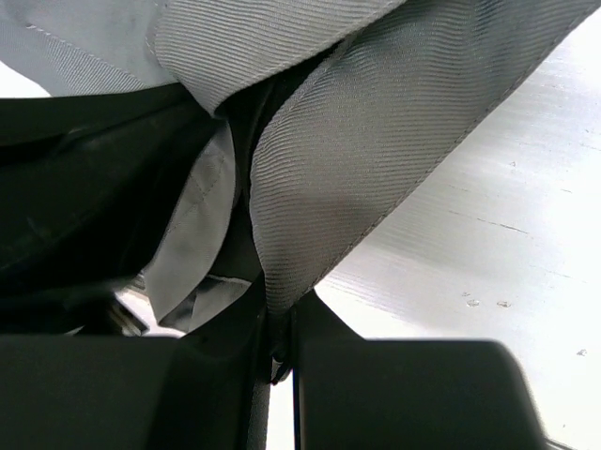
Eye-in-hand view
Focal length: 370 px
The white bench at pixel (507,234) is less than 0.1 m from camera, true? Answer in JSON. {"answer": false}
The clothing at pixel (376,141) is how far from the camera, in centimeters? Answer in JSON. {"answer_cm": 10.4}
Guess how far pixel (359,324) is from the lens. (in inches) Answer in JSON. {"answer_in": 9.9}
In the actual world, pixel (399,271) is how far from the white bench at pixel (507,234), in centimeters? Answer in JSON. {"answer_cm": 6.1}
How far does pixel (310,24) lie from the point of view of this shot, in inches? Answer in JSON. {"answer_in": 3.7}
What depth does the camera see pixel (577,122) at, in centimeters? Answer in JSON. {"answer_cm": 14.0}
